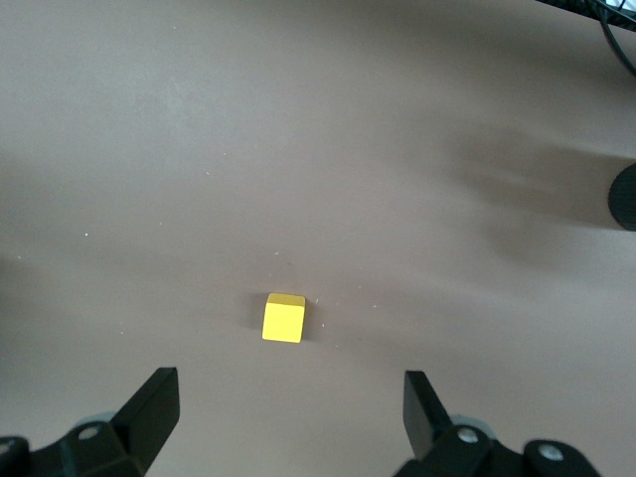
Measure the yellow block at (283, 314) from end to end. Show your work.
Actual size ≈ 6.1 cm
Edge pixels: (281, 340), (286, 294)
Size in pixels = √((286 − 281)² + (340 − 294)²) = 46 px
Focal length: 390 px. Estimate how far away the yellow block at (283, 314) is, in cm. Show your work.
Depth = focal length × actual size / size in pixels = 390 × 6.1 / 46 = 51.7 cm
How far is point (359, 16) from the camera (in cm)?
49.0
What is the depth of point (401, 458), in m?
0.575
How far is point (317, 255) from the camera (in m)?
0.533
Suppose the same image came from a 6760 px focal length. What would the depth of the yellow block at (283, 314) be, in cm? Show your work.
Depth = focal length × actual size / size in pixels = 6760 × 6.1 / 46 = 896.4 cm
